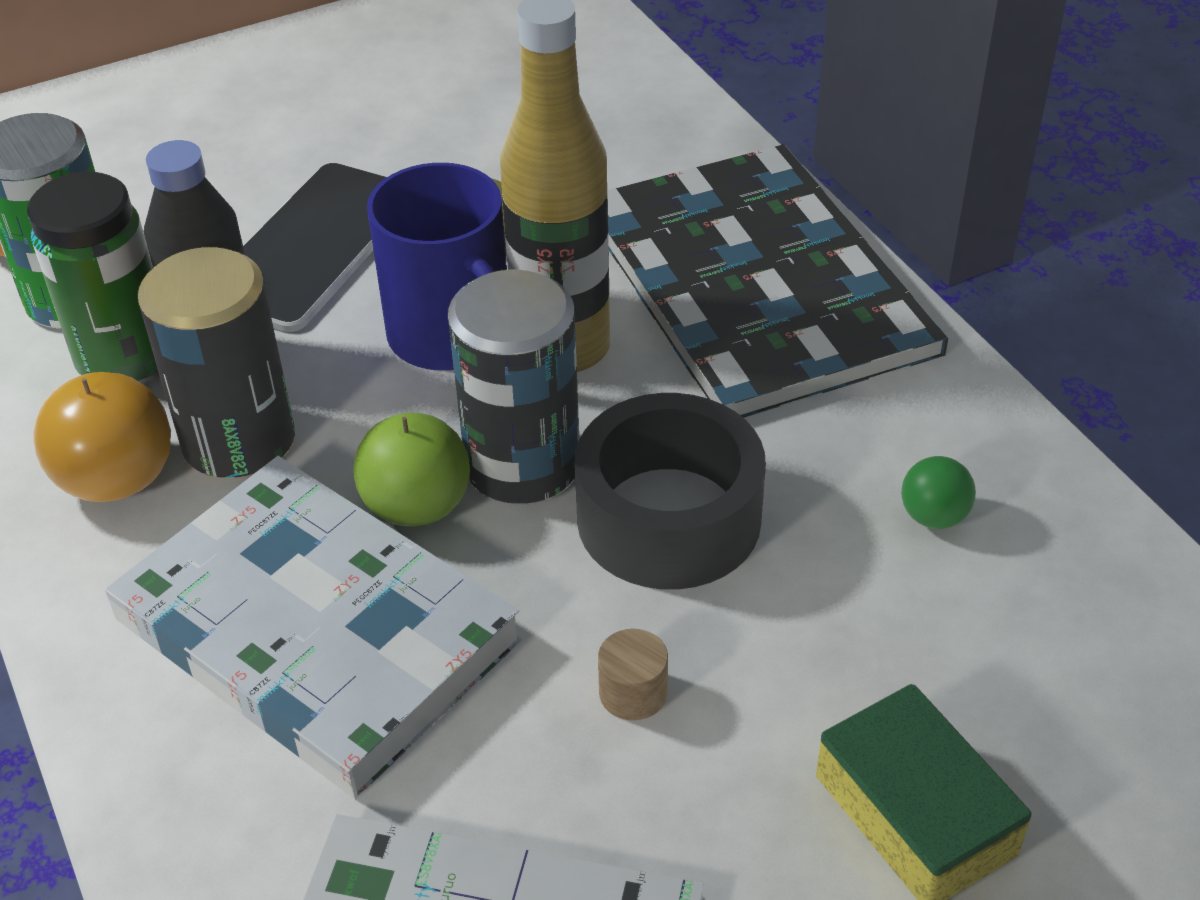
Of the bottle at x=558, y=176 and the book at x=764, y=282, the one nearer the lens is the bottle.
Measured in 3D, the distance from the bottle at x=558, y=176 to the can at x=516, y=384 is 12.5 cm.
Relative to the camera, the phone at x=314, y=243 sits at a depth of 107.4 cm.
